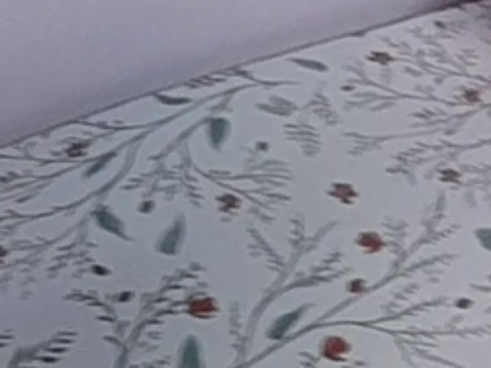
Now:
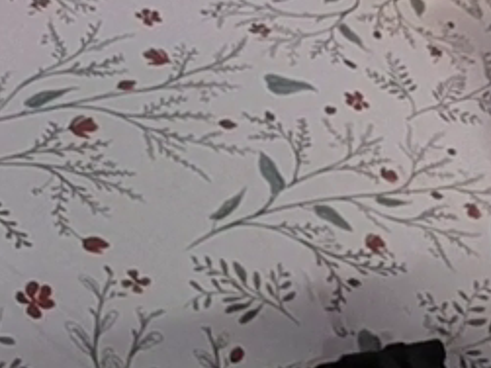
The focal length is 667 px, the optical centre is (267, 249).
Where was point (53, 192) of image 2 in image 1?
out of view
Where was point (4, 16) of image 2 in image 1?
[200, 231]
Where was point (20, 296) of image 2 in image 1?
out of view
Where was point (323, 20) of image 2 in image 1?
out of view
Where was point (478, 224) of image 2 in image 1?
out of view
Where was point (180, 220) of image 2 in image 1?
out of view
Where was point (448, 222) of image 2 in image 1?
out of view
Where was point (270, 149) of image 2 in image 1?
out of view
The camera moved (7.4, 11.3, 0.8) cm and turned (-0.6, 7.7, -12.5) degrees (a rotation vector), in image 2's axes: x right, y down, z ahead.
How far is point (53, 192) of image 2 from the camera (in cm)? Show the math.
In image 1: out of view, so can't triangulate
Depth: about 30.8 cm
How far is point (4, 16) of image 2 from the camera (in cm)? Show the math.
In image 1: (200, 231)
Lens distortion: too large to triangulate
Depth: about 36.8 cm
